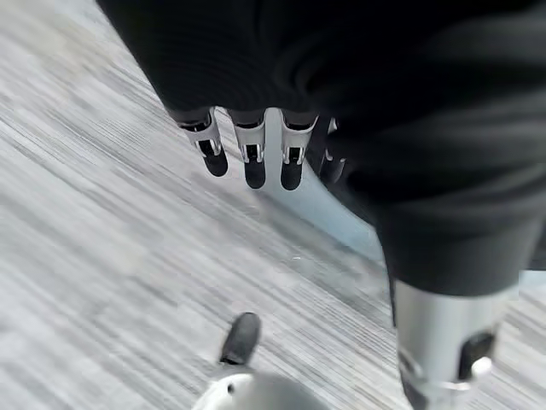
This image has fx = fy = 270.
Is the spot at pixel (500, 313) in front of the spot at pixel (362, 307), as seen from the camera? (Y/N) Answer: Y
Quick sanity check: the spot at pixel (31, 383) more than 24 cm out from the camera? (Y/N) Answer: Y
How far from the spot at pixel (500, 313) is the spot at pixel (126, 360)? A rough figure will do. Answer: 63 cm
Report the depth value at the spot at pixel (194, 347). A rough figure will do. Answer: 55 cm
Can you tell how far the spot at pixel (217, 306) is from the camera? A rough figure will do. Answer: 57 cm
